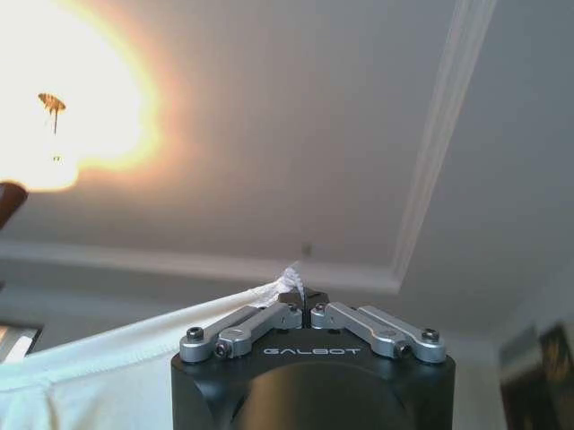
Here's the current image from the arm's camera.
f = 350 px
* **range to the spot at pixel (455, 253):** 2.26 metres
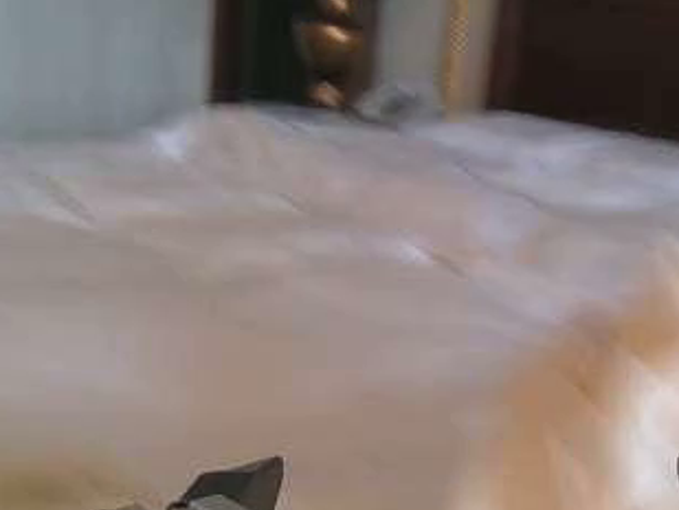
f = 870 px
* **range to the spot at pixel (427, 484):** 0.47 metres
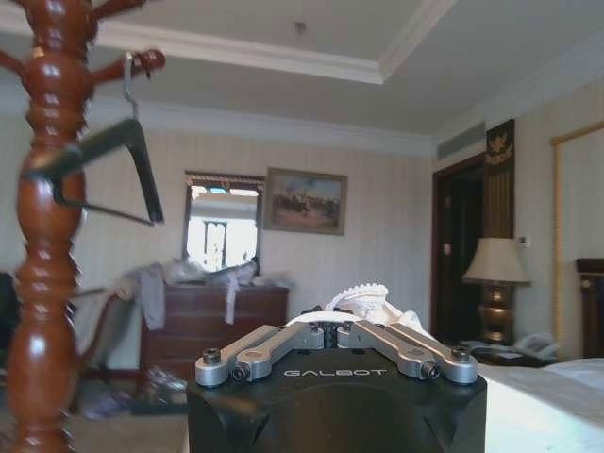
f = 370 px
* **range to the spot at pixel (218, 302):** 2.99 metres
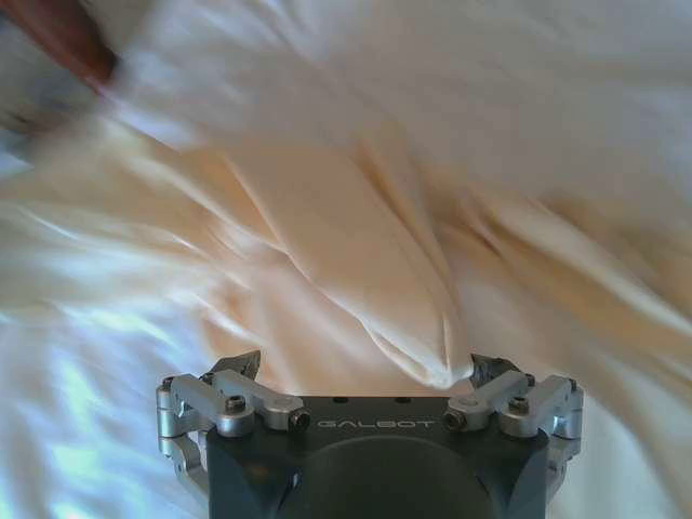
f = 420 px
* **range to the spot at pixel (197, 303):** 0.39 metres
